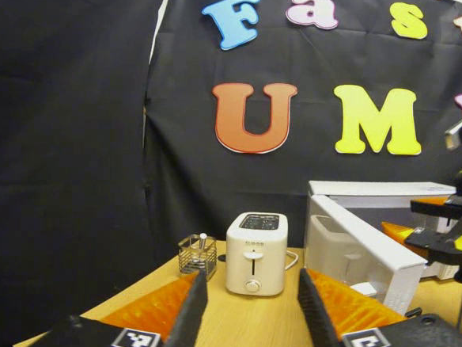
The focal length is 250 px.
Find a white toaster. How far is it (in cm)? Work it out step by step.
Pixel: (256, 233)
Opposite edges: (226, 252), (286, 254)
Span in pixels = sqrt((286 - 226)^2 + (254 - 252)^2) = 60 px
True span: about 10.8 cm
Distance from the camera = focal length * true span / span in pixels = 250 * 10.8 / 60 = 45.0 cm
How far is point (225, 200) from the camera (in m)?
0.85
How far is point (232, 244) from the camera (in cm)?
43.8
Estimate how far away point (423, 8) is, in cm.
79.8
